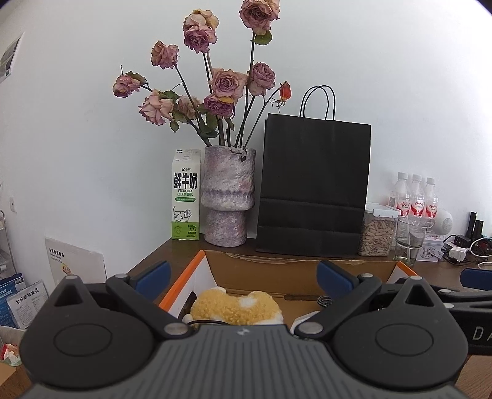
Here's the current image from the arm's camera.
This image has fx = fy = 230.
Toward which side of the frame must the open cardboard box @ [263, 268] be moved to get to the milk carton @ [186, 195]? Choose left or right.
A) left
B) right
A)
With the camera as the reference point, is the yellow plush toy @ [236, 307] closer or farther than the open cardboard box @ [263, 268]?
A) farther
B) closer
B)
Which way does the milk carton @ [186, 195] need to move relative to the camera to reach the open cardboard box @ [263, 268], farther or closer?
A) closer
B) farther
A)
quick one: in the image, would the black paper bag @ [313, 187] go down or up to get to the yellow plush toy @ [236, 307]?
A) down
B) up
A)
